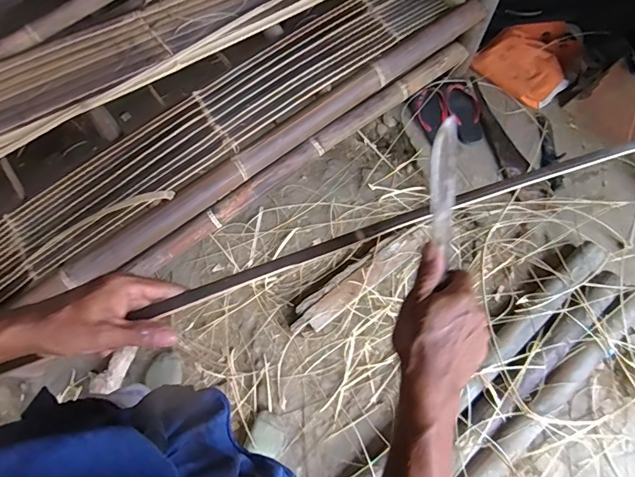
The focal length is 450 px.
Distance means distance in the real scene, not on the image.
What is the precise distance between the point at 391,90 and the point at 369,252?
0.477 m

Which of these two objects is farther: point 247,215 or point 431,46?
point 247,215

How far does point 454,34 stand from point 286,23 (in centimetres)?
46.0

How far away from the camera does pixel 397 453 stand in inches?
14.34

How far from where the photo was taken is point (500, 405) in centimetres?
110.5

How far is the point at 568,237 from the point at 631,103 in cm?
41.4

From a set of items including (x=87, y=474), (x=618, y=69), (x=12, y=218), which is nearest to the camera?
(x=87, y=474)

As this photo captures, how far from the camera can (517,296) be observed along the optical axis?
1243mm

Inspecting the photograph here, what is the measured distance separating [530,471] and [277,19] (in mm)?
1357

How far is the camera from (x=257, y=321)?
1.299 meters

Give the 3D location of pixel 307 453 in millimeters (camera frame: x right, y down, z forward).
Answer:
(-27, 565, 1176)

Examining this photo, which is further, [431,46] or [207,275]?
[207,275]

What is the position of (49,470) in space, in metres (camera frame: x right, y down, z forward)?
(-0.173, 0.150, 0.289)

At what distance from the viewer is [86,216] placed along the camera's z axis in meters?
1.092

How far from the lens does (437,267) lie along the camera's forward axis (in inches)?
16.75

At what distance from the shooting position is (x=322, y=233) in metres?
1.379

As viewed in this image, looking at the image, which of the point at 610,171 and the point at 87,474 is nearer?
the point at 87,474

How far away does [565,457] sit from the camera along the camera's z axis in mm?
1115

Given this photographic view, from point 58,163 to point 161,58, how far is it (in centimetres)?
61.2

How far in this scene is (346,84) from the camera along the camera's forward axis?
115.0 cm

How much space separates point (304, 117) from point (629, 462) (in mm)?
1182

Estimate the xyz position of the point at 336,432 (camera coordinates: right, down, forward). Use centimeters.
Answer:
(5.0, 51.6, 119.3)

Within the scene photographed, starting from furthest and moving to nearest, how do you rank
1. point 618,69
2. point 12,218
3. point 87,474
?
point 618,69 > point 12,218 > point 87,474
